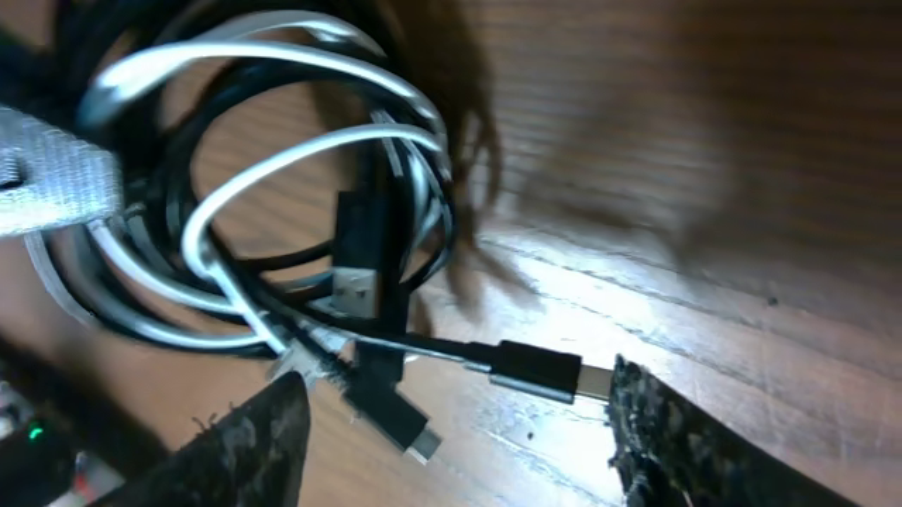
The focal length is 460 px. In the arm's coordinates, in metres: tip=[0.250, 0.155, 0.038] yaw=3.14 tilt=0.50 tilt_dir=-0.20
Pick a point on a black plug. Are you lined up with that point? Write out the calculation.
Black plug: at (534, 372)
Spot straight below the gripper: (528, 318)
Gap right in the image ~ 0.014 m
Gap up in the image ~ 0.006 m (as if seen from straight overhead; perspective puts the point's pixel below the landing spot)
Image right, in the arm's axes = (cos(yaw), sin(yaw)) = (cos(3.14), sin(3.14)) = (-1.000, 0.002)
Image up, in the arm's axes = (-sin(yaw), cos(yaw)) = (-0.002, -1.000)
Move = gap right * image right + gap up * image up = 0.014 * (-1.000, 0.002) + 0.006 * (-0.002, -1.000) = (-0.014, -0.006) m
Target = tip + move = (0.250, 0.155) + (-0.014, -0.006) = (0.236, 0.149) m
Length of the move = sqrt((-0.014)**2 + (-0.006)**2) = 0.015 m
Lined up (within 0.02 m)? 0.015 < 0.02, so yes
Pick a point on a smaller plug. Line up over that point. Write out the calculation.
Smaller plug: at (410, 427)
Spot straight below the gripper: (528, 318)
Gap right in the image ~ -0.012 m
Gap up in the image ~ -0.011 m
Image right, in the arm's axes = (cos(yaw), sin(yaw)) = (cos(3.14), sin(3.14)) = (-1.000, 0.002)
Image up, in the arm's axes = (-sin(yaw), cos(yaw)) = (-0.002, -1.000)
Move = gap right * image right + gap up * image up = -0.012 * (-1.000, 0.002) + (-0.011) * (-0.002, -1.000) = (0.012, 0.011) m
Target = tip + move = (0.250, 0.155) + (0.012, 0.011) = (0.262, 0.166) m
Length of the move = sqrt(0.012**2 + 0.011**2) = 0.016 m
Lined up before moving (within 0.02 m)? 0.016 < 0.02, so yes
